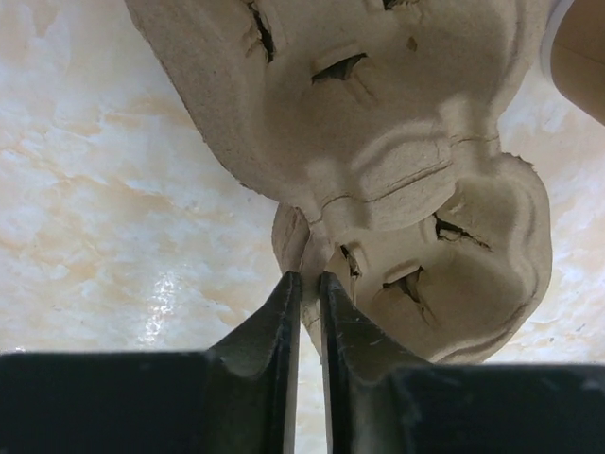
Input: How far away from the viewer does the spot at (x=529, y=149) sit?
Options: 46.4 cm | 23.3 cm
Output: 23.3 cm
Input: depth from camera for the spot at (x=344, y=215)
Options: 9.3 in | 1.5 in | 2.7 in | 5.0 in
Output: 5.0 in
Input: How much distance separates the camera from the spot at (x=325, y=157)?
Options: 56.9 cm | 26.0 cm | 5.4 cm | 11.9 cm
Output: 11.9 cm
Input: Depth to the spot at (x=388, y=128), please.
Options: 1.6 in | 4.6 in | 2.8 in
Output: 4.6 in
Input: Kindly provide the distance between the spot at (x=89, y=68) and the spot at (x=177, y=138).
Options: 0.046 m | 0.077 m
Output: 0.046 m
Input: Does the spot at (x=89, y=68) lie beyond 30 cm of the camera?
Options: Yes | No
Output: No
